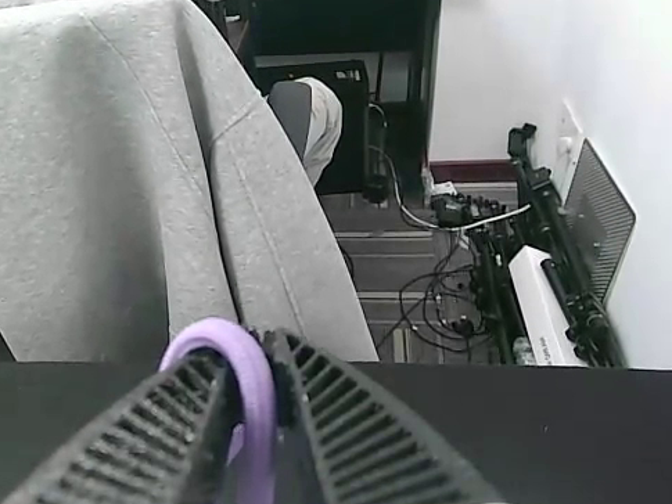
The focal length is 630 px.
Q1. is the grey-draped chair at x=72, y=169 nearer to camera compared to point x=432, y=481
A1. No

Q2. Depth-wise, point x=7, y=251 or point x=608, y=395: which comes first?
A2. point x=608, y=395

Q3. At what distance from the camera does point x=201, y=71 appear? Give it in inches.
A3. 20.5

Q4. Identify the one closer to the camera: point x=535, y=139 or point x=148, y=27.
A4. point x=148, y=27

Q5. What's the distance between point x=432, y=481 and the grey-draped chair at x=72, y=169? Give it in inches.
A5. 20.5

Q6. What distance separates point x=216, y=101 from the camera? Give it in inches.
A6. 21.1

